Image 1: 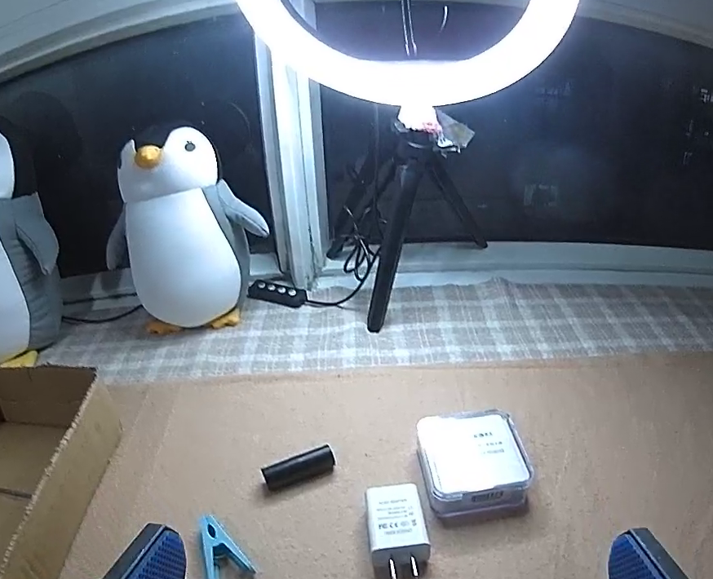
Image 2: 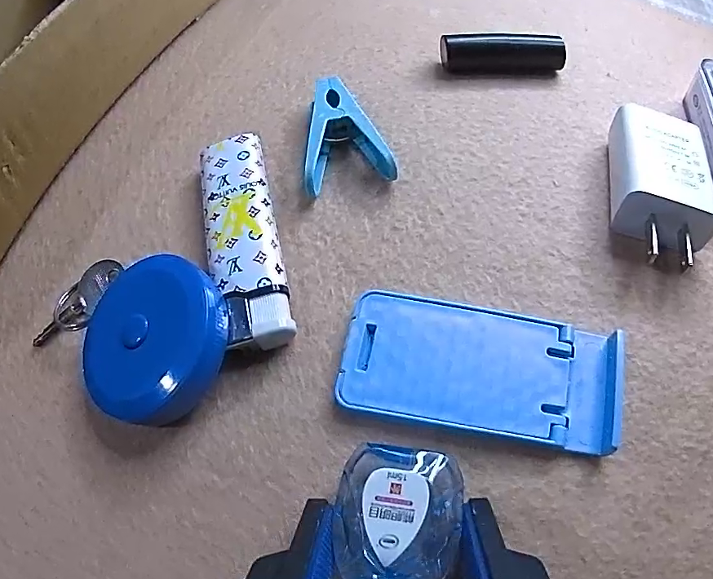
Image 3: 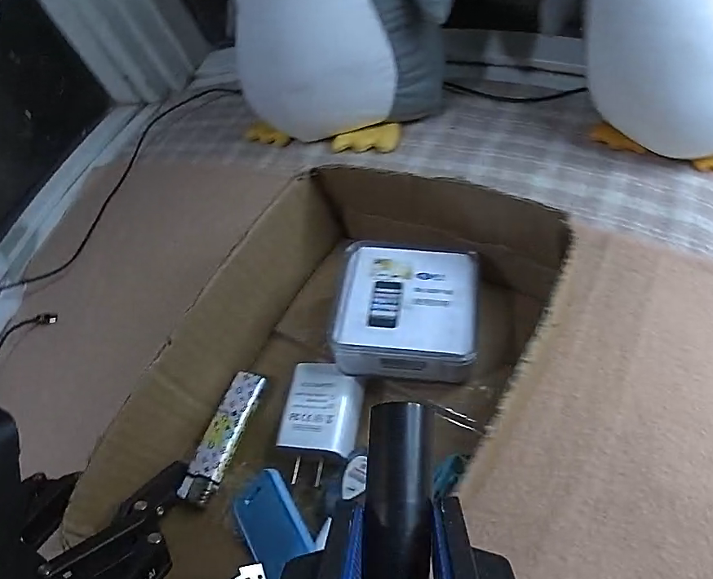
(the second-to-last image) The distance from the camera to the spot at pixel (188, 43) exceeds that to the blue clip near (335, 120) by 6.0 centimeters.
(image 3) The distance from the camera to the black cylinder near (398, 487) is 11.2 centimeters.
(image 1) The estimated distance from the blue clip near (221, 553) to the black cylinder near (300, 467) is 8.4 centimeters.
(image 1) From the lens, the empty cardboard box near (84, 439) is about 32.1 centimeters away.
